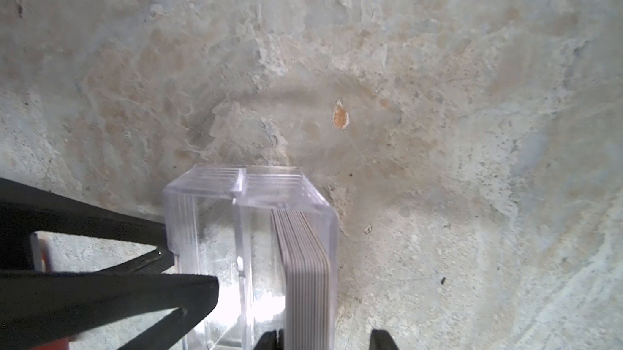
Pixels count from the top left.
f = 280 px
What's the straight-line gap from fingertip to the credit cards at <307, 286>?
About 28 mm.
